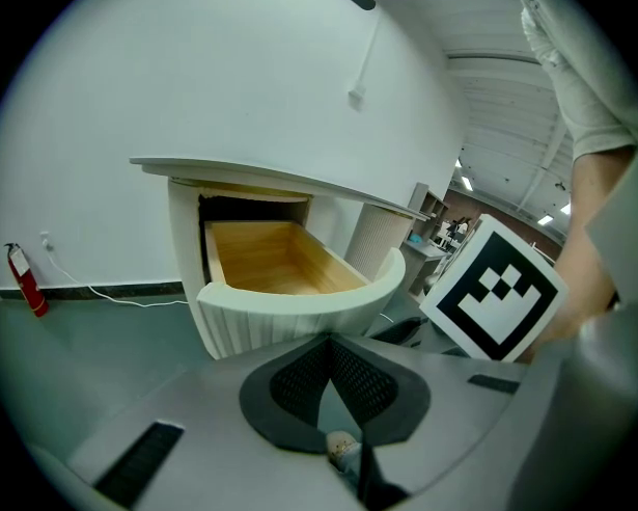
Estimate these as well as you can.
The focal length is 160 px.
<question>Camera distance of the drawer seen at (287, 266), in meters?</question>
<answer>It's roughly 0.408 meters from the lens.</answer>
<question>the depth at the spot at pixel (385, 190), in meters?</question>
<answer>1.152 meters.</answer>
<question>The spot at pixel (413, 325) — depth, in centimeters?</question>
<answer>That's 14.5 centimeters.</answer>
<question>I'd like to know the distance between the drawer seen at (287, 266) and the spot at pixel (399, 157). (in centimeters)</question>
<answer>It's about 125.4 centimeters.</answer>
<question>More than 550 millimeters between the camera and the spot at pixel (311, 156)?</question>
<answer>Yes</answer>
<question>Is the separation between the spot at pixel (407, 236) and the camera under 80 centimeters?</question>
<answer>No</answer>
